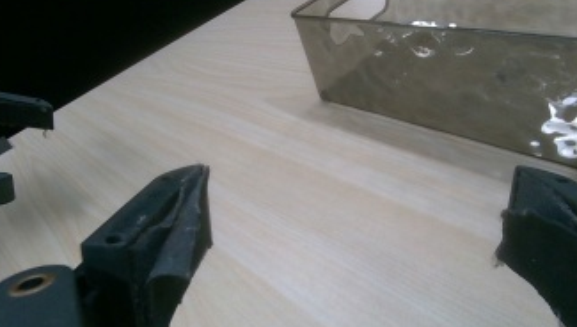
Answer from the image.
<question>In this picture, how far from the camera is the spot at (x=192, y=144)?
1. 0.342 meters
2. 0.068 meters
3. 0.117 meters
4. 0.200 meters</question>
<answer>1</answer>
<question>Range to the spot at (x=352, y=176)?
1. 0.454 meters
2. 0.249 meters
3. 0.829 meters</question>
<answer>2</answer>
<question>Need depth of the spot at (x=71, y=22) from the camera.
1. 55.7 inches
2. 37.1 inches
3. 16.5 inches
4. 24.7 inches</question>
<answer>2</answer>
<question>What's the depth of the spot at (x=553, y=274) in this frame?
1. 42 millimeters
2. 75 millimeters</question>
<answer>2</answer>
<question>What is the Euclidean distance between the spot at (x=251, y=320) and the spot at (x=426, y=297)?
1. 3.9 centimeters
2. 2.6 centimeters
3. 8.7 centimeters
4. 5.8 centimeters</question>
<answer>3</answer>
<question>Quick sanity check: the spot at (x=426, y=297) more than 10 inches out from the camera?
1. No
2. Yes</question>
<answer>1</answer>
